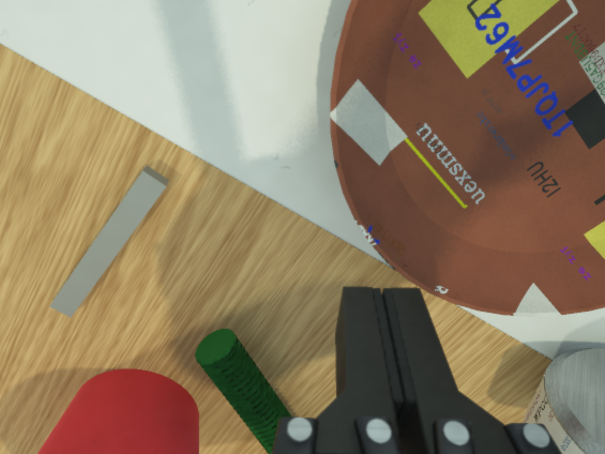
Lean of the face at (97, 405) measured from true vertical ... 8 degrees
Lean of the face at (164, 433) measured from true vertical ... 8 degrees
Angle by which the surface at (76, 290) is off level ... 0 degrees
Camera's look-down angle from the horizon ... 61 degrees
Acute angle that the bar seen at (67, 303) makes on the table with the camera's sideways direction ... 50 degrees
